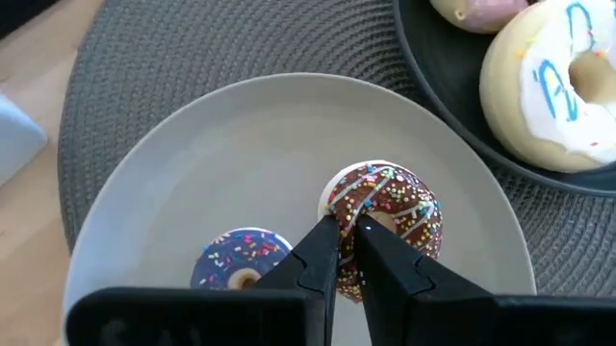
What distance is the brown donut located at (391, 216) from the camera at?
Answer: 11.1 cm
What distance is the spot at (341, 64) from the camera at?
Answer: 17.7 cm
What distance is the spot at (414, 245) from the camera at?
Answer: 11.0 cm
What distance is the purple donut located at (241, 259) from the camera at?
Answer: 13.3 cm
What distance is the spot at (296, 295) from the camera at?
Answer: 3.5 cm
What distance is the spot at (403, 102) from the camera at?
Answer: 15.4 cm
